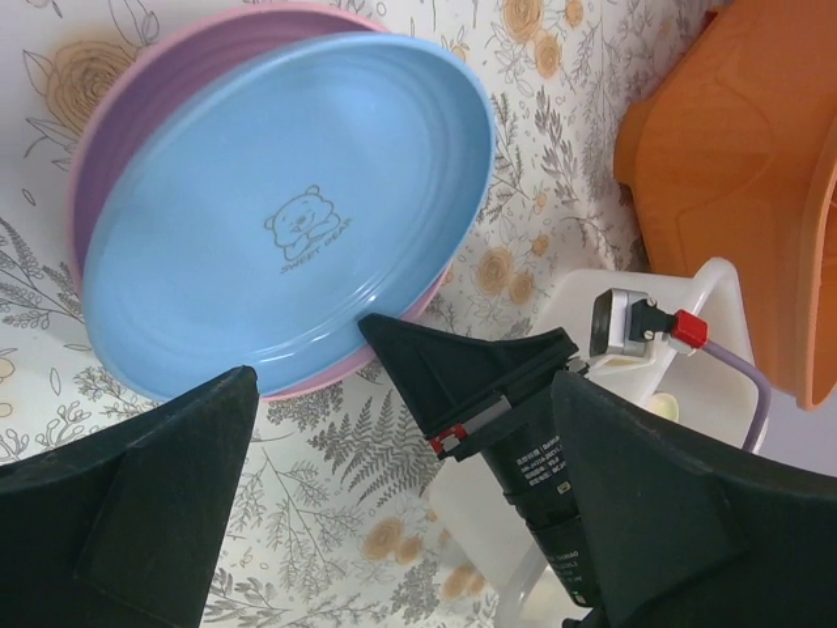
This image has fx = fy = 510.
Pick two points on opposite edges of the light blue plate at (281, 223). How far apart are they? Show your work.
Actual span ≈ 18.1 cm
Opposite edges: (123, 379), (449, 53)
Span in pixels = √((449 - 123)² + (379 - 53)²) = 461 px
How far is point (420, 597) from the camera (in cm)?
48.5
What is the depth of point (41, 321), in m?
0.226
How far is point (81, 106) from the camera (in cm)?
21.1
